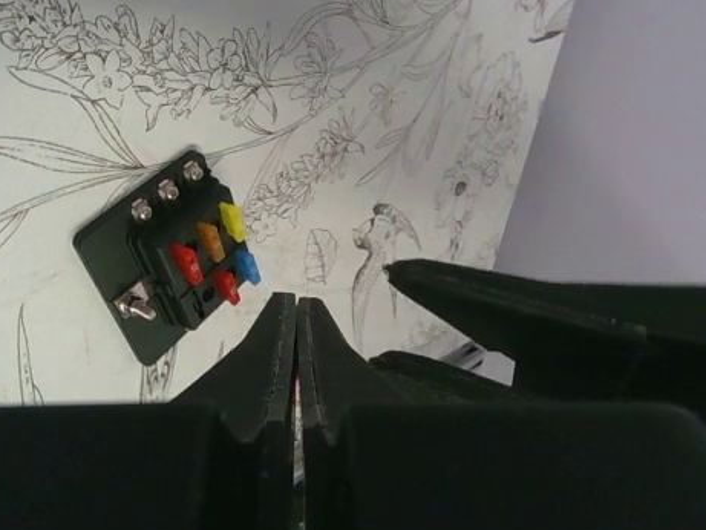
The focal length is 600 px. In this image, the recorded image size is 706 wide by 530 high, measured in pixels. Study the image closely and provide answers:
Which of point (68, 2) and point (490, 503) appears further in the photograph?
point (68, 2)

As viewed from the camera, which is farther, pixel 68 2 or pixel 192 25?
pixel 192 25

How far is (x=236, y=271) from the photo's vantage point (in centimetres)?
28.9

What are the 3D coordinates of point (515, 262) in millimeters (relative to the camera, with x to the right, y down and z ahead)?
(190, -3, 724)

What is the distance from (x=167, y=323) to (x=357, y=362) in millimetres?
208

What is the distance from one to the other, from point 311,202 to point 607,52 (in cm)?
44.3

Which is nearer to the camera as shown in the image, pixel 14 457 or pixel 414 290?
pixel 14 457

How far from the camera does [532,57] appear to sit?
592 mm

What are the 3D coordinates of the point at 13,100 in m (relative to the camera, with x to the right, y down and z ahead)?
(-0.116, -0.056, 0.192)

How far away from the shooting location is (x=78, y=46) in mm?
205

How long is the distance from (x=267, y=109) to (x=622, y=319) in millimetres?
199

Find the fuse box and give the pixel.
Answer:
(172, 265)

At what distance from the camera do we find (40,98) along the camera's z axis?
20.0cm

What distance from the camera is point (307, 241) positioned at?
37.4 centimetres

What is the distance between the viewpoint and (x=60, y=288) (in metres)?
0.235

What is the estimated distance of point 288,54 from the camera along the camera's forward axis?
0.299 metres

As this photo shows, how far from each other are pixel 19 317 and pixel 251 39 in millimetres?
159

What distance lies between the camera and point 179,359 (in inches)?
12.31
